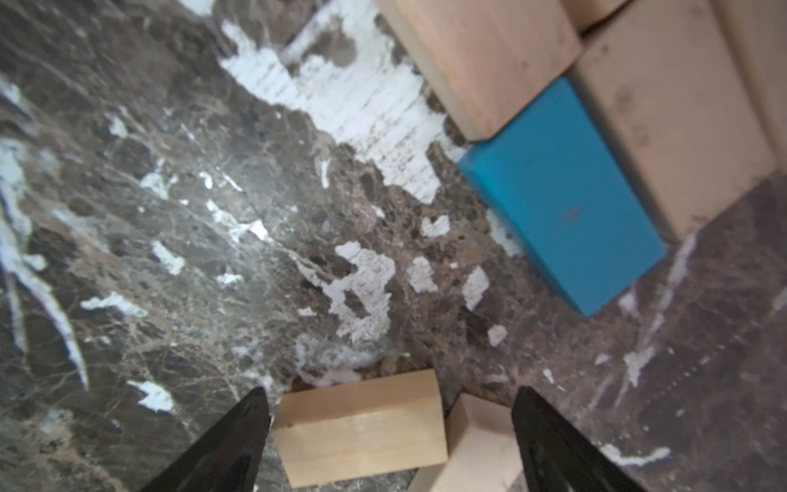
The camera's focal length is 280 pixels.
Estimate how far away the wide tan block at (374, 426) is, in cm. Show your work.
True size ≈ 6.0 cm
Edge pixels: (275, 444), (442, 415)
Apparent size = √((442 − 275)² + (444 − 415)²) = 169 px
Distance from the camera = focal length × true size ÷ apparent size = 280 × 6.0 ÷ 169 = 9.9 cm
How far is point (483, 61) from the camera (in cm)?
6.5
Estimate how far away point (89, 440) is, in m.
0.11
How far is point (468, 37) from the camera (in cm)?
6.3
